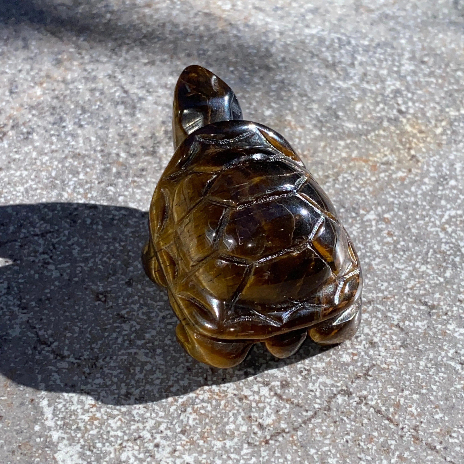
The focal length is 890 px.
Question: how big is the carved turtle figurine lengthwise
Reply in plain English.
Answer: In the real world, the longest dimension of the carved turtle figurine is about 0.045 m.

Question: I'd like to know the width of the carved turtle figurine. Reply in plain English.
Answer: The carved turtle figurine is approximately 0.029 m in width.

